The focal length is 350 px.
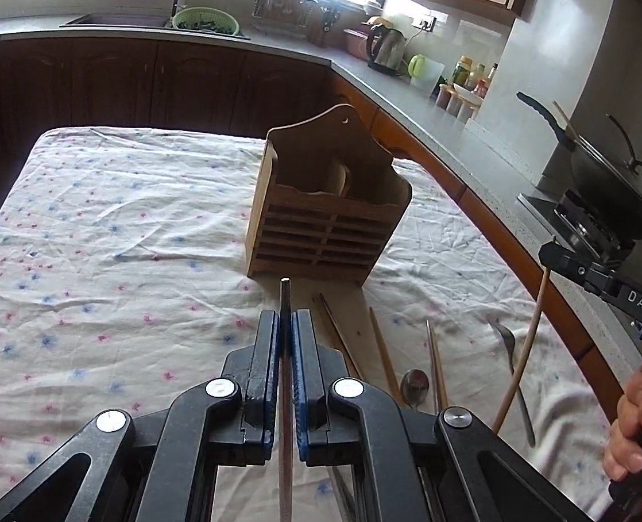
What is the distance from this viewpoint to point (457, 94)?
1141 mm

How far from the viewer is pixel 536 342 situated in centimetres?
44.8

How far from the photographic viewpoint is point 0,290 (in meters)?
0.239

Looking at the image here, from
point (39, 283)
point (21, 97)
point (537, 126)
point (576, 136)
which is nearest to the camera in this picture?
point (39, 283)

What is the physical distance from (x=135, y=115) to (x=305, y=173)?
121.8cm

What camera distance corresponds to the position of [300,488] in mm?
232

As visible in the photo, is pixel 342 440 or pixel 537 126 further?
pixel 537 126

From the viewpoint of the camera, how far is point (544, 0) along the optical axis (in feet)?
2.314

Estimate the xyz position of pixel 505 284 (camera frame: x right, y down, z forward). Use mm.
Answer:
(305, 43, 531)

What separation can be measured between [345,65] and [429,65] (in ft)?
1.170

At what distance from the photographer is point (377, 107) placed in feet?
3.485

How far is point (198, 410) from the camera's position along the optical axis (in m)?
0.070

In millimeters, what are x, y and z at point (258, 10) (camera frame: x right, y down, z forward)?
(-272, -1192, 1372)

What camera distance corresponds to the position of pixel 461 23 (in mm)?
1287

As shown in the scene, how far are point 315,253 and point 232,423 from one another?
30.4 cm

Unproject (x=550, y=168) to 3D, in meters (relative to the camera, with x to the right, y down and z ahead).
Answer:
(0.668, -0.242, 0.837)

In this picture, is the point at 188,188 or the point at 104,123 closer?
the point at 188,188

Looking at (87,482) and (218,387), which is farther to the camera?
(218,387)

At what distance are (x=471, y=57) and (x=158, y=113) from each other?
1368 millimetres

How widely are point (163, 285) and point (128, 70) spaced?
1193 mm

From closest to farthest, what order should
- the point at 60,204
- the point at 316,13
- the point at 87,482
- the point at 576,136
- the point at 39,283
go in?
the point at 87,482, the point at 39,283, the point at 60,204, the point at 576,136, the point at 316,13

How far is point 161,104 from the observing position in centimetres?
121.7

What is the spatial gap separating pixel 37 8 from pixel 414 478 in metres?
2.171
